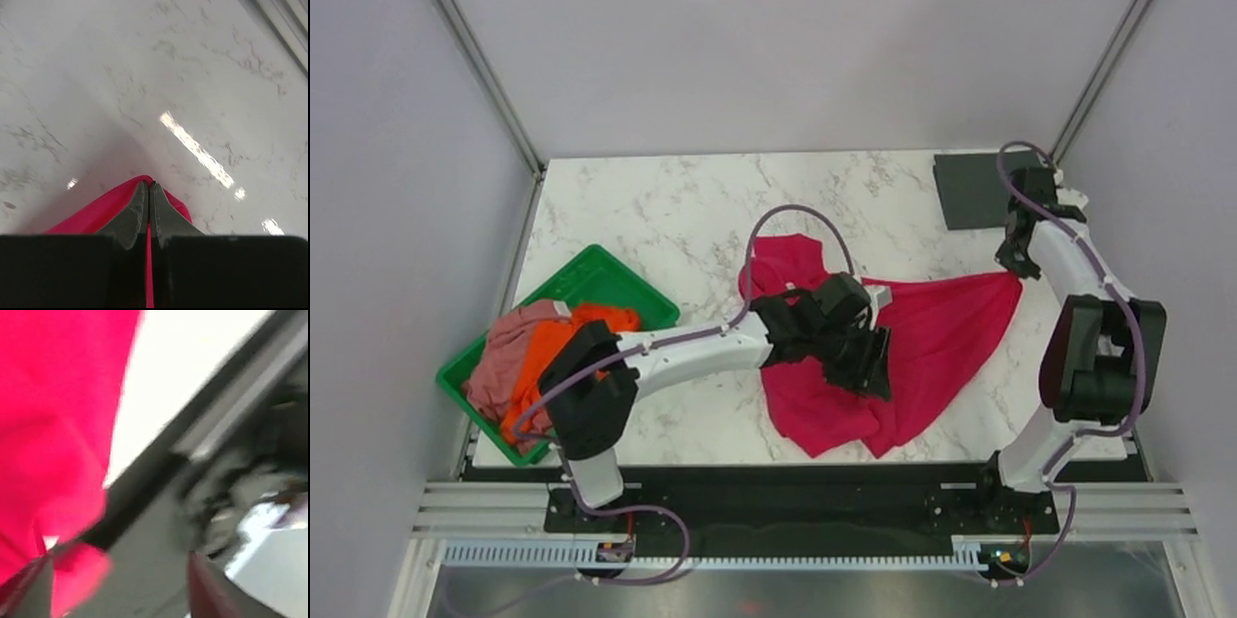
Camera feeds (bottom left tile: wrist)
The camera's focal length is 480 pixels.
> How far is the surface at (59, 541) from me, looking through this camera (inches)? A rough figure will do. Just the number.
10
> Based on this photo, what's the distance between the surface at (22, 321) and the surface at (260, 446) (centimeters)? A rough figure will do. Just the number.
20
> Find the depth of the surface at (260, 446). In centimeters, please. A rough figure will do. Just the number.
35
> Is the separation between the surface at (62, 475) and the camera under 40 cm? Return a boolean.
True
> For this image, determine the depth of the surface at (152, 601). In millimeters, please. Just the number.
343
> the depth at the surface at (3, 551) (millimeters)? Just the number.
229
